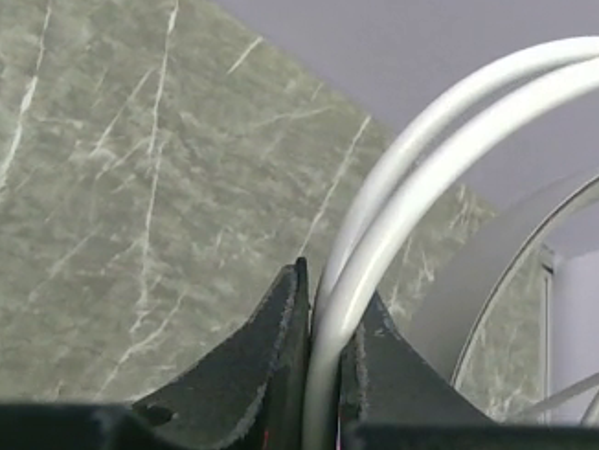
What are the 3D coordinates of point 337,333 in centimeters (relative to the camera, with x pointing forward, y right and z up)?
(10.5, 0.6, -1.6)

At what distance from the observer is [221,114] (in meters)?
0.645

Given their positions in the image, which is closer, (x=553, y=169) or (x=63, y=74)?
(x=63, y=74)

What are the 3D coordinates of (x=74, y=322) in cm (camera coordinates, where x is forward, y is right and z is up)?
(51.3, -15.4, -6.7)

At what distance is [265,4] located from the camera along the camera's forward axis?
673mm

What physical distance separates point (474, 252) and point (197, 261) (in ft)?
1.457

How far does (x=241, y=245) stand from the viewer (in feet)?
2.041

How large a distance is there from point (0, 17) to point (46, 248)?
0.174m

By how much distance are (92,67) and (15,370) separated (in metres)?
0.237

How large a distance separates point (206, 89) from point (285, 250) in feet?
0.523

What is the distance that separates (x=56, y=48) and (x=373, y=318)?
1.681ft

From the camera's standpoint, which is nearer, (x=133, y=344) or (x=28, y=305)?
(x=28, y=305)

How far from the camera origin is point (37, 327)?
49.7cm

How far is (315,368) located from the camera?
92mm

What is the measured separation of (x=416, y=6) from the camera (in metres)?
0.638

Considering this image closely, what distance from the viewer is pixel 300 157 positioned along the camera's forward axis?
69.3 cm

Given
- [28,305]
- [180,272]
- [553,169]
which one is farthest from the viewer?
[553,169]

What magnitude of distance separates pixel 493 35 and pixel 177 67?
28.8cm

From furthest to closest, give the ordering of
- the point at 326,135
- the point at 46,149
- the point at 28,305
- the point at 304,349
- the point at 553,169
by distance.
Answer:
the point at 553,169, the point at 326,135, the point at 46,149, the point at 28,305, the point at 304,349

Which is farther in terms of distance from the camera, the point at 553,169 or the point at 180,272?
the point at 553,169

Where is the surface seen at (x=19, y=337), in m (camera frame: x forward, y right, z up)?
(0.487, -0.181, -0.073)

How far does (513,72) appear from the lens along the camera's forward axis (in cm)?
12.9

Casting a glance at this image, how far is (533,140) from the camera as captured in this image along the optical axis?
77.6cm
